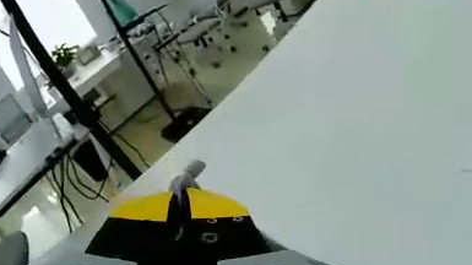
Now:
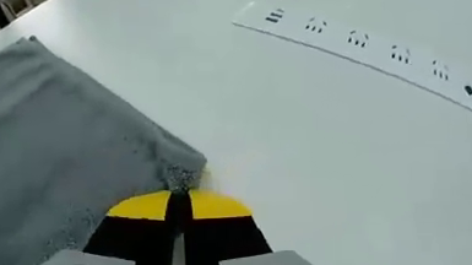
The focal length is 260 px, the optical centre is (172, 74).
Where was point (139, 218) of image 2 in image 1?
out of view
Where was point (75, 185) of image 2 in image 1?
out of view
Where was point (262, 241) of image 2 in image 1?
out of view
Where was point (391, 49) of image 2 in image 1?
out of view
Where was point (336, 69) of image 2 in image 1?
out of view
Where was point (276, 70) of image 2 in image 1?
out of view
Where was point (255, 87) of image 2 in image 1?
out of view
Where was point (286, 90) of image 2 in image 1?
out of view
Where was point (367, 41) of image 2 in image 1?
out of view
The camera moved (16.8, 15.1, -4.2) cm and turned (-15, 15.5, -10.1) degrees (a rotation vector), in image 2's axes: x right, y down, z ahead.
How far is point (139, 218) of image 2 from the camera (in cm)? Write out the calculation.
Match in image 1: out of view, so can't triangulate
Estimated depth: about 8.4 cm
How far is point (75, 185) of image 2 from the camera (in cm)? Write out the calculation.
Match in image 1: out of view, so can't triangulate
Estimated depth: about 13.1 cm
